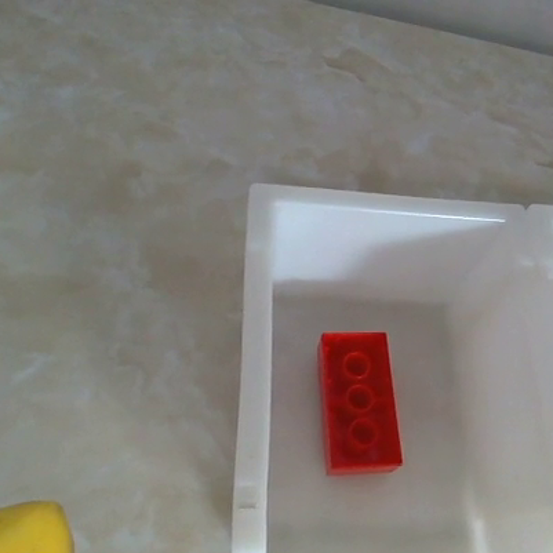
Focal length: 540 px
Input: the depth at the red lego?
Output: Roughly 10 inches.
